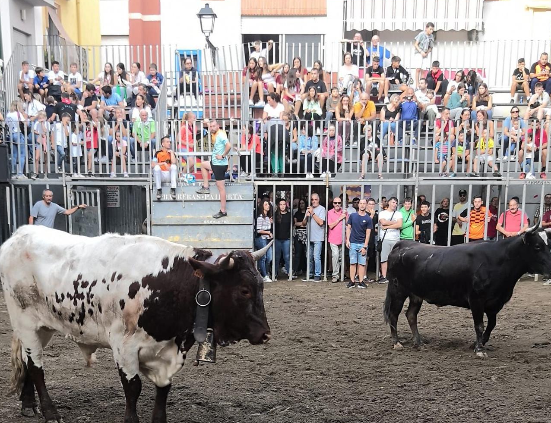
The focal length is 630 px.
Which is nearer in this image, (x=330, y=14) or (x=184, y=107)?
(x=184, y=107)

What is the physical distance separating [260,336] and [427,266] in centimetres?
370

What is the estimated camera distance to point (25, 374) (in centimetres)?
562

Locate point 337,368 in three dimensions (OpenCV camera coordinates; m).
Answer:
(0.72, 1.82, 7.36)

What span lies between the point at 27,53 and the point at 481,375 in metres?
18.7

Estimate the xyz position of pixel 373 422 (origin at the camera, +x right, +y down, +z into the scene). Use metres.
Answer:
(0.87, 1.89, 5.74)

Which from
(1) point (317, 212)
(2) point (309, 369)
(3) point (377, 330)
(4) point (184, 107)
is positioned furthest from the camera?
(4) point (184, 107)

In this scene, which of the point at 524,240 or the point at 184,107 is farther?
the point at 184,107

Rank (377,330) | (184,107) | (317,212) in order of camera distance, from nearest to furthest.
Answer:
(377,330), (317,212), (184,107)

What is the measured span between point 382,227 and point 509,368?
5.52 metres

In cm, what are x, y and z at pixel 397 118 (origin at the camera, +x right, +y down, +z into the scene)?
(263, -202, 1365)

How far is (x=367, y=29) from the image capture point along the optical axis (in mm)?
19331

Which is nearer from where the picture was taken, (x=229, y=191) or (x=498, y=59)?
(x=229, y=191)

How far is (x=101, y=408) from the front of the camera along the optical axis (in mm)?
5913

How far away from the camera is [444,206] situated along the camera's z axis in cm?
1330

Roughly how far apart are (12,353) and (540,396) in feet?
16.8

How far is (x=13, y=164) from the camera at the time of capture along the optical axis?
13.7m

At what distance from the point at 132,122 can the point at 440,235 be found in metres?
7.20

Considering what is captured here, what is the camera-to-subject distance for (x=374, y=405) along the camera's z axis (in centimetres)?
616

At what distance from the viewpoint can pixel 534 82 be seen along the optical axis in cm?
1671

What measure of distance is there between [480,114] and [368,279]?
14.1 ft

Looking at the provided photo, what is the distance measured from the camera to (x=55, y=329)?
5.44m

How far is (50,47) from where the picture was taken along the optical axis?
2052 centimetres
